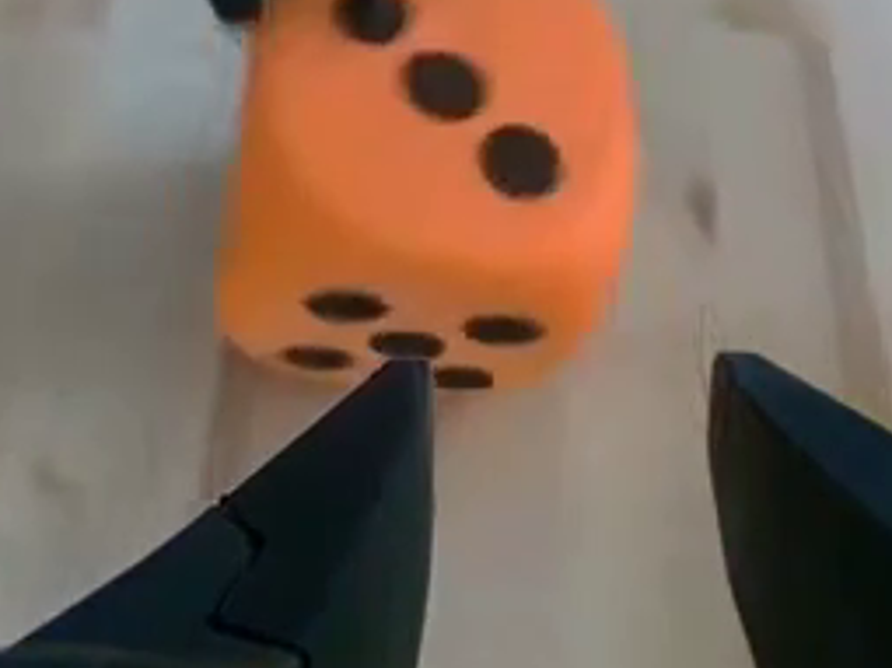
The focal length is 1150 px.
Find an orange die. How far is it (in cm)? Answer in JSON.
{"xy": [442, 148], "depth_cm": 21.5}
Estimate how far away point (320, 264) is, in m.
0.213
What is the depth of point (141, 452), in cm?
26.2
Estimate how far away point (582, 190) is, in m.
0.220
